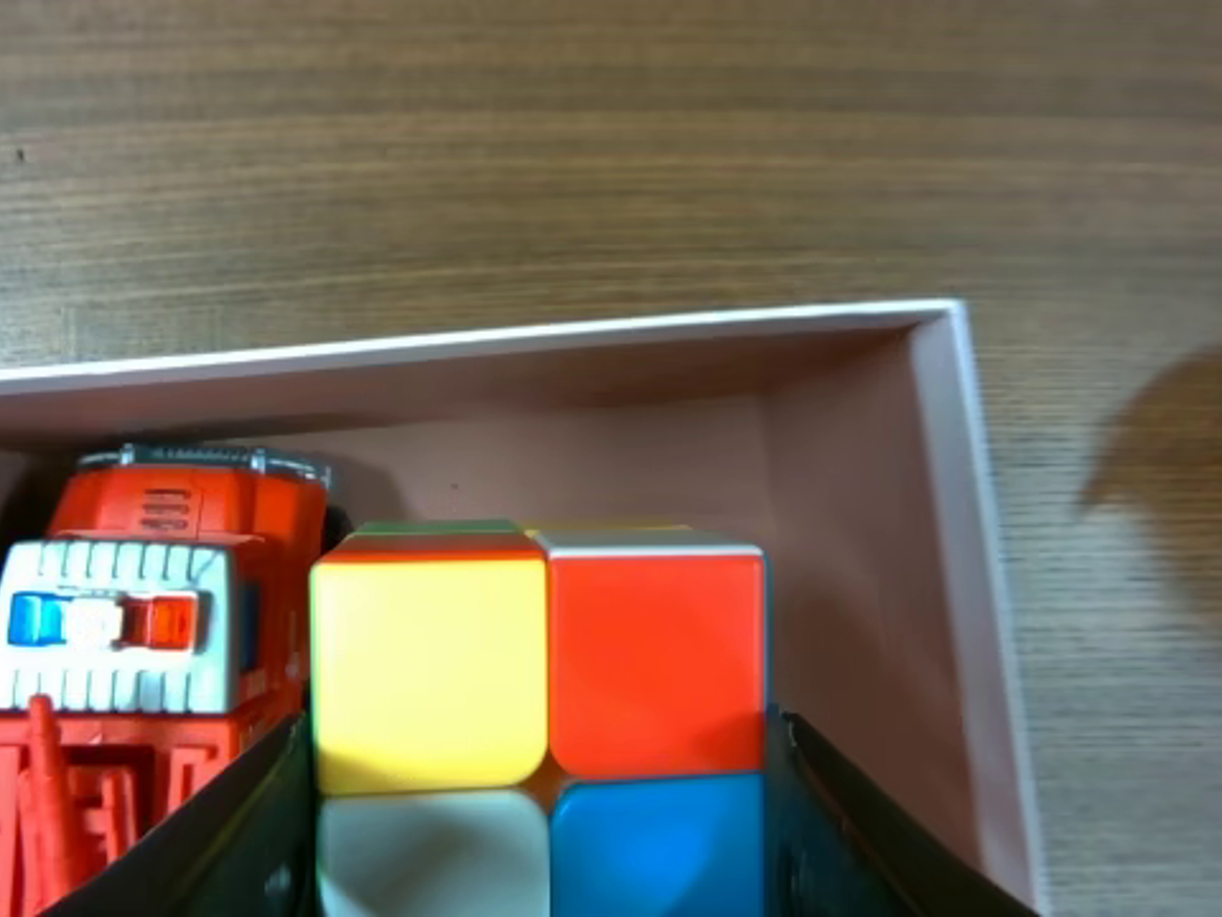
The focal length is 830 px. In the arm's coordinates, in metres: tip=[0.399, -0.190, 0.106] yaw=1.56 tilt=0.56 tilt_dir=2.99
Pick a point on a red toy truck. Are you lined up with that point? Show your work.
Red toy truck: pixel (146, 640)
Spot straight below the gripper: (542, 753)
Error right in the image: about -0.060 m
Error up in the image: about 0.008 m
Image right, in the arm's axes = (cos(yaw), sin(yaw)) = (cos(1.56), sin(1.56)) = (0.011, 1.000)
Image up, in the arm's axes = (-sin(yaw), cos(yaw)) = (-1.000, 0.011)
Move = error right * image right + error up * image up = -0.060 * (0.011, 1.000) + 0.008 * (-1.000, 0.011) = (-0.009, -0.060) m
Goal = tip + move = (0.399, -0.190) + (-0.009, -0.060) = (0.390, -0.250) m
Distance to move = sqrt((-0.009)^2 + (-0.060)^2) = 0.061 m
Lined up (within 0.02 m)? 0.061 >= 0.02, so no
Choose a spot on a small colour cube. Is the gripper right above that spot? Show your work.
Small colour cube: pixel (428, 854)
Spot straight below the gripper: (542, 753)
Error right in the image: about -0.012 m
Error up in the image: about -0.006 m
Image right, in the arm's axes = (cos(yaw), sin(yaw)) = (cos(1.56), sin(1.56)) = (0.011, 1.000)
Image up, in the arm's axes = (-sin(yaw), cos(yaw)) = (-1.000, 0.011)
Move = error right * image right + error up * image up = -0.012 * (0.011, 1.000) + (-0.006) * (-1.000, 0.011) = (0.006, -0.012) m
Goal = tip + move = (0.399, -0.190) + (0.006, -0.012) = (0.405, -0.202) m
Distance to move = sqrt(0.006^2 + (-0.012)^2) = 0.013 m
Lined up (within 0.02 m)? 0.013 < 0.02, so yes
